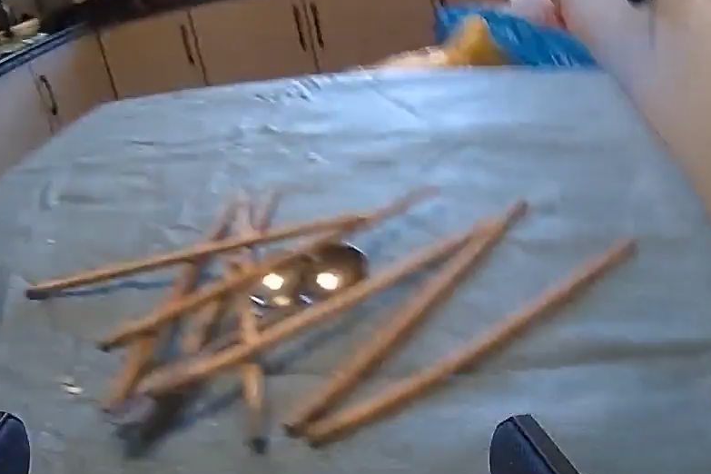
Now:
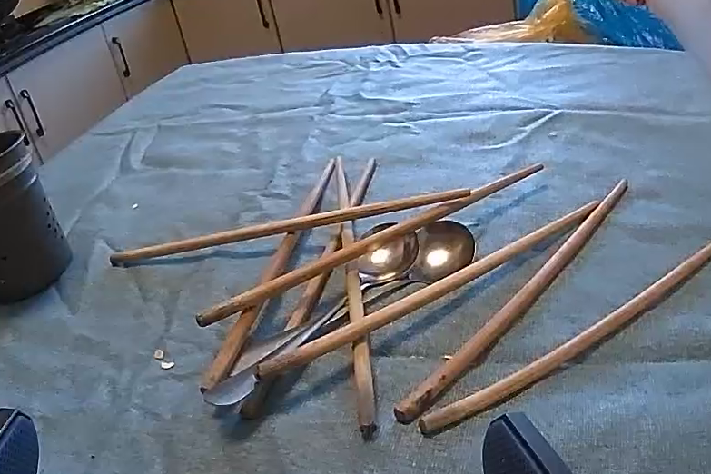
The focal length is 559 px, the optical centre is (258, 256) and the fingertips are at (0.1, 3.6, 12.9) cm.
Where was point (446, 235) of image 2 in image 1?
[339, 259]
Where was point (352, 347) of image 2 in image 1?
[245, 367]
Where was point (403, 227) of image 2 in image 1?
[298, 253]
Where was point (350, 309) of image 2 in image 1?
[243, 331]
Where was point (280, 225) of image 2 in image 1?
[183, 255]
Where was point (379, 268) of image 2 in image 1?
[273, 292]
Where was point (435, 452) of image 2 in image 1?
[322, 463]
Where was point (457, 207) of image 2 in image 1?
[352, 231]
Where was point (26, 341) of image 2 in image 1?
out of view
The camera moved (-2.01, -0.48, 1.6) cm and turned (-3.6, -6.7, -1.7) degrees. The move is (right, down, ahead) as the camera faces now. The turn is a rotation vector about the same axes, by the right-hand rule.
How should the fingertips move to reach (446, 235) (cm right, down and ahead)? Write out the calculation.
In image 1: (339, 259)
Lens distortion: too large to triangulate
Depth by eye ≈ 29.2 cm
Right of the camera ≈ 10.2 cm
Down from the camera ≈ -1.1 cm
Offset = (right, down, depth) - fingertips = (10.2, -1.1, 29.2) - (0.1, 3.6, 12.9) = (10.1, -4.7, 16.3) cm
Between the fingers? no
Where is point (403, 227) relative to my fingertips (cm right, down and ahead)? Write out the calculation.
In image 1: (298, 253)
Lens distortion: too large to triangulate
Depth by eye ≈ 29.8 cm
Right of the camera ≈ 7.9 cm
Down from the camera ≈ -1.6 cm
Offset = (right, down, depth) - fingertips = (7.9, -1.6, 29.8) - (0.1, 3.6, 12.9) = (7.8, -5.2, 16.9) cm
Between the fingers? no
